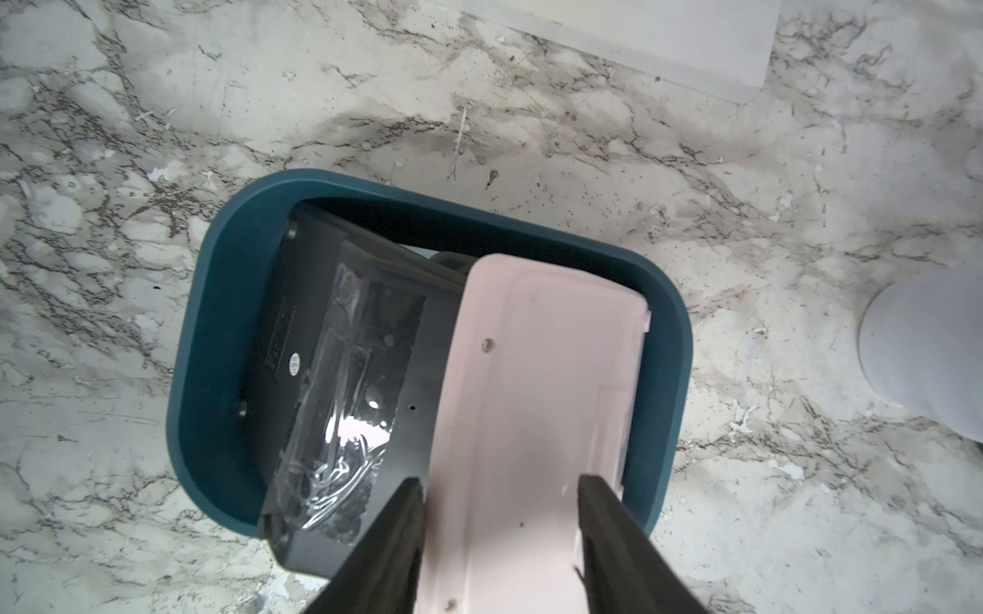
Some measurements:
left or right from the gripper to the blue storage box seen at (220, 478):
left
the blue storage box approach depth from the fingertips:
5.0 centimetres
